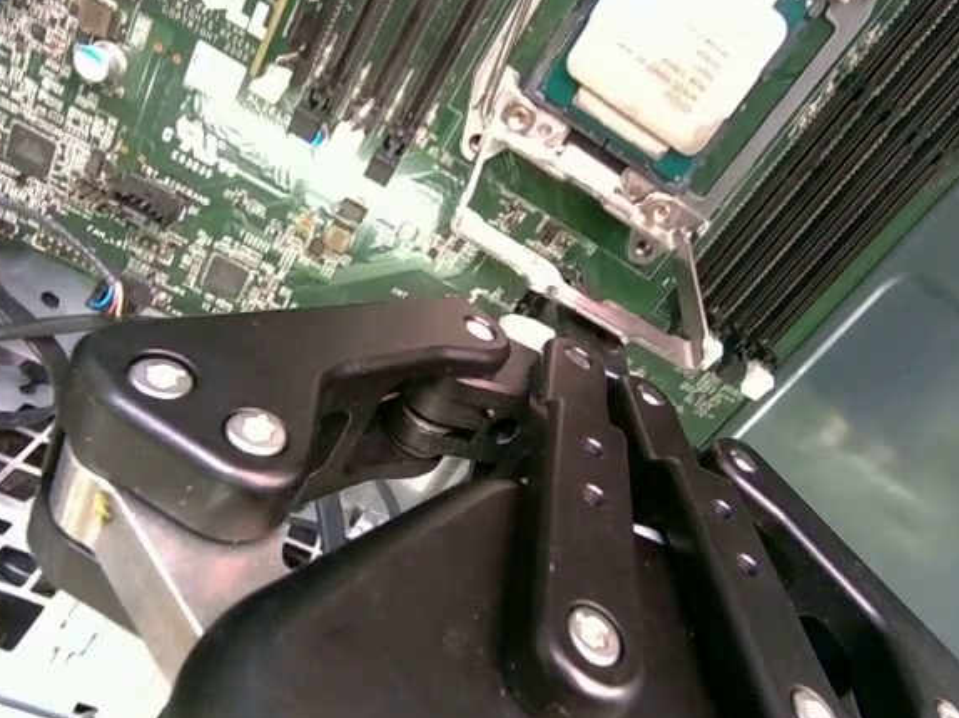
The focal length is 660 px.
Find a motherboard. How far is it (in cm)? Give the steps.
Position in the image: (677, 156)
Opposite edges: (22, 203), (928, 203)
Apparent span = 928 − 22 = 906 px
Real span ≈ 25.7 cm
Distance from the camera = focal length × real span ÷ apparent span = 660 × 25.7 ÷ 906 = 18.7 cm
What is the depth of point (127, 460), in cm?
6.8
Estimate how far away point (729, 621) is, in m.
0.077
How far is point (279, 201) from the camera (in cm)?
18.6
